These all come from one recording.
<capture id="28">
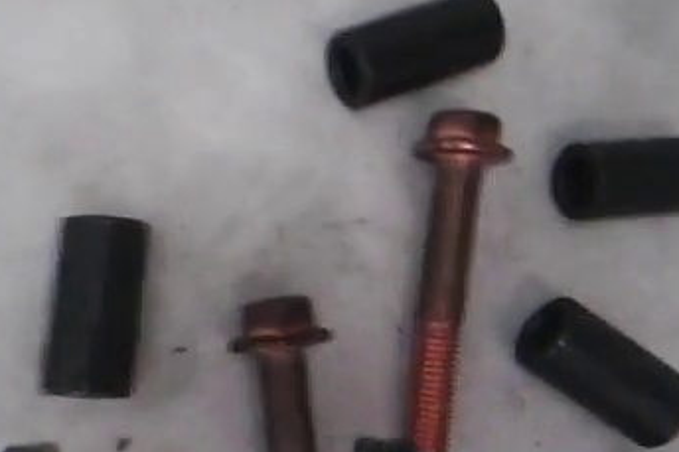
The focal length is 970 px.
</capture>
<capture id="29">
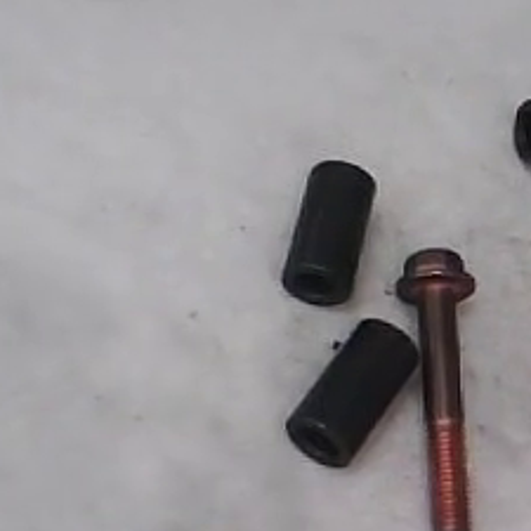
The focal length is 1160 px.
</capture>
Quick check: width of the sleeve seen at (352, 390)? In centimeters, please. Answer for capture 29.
about 1.8 cm
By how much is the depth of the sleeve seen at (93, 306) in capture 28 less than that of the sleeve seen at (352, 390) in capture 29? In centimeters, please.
7.8 cm
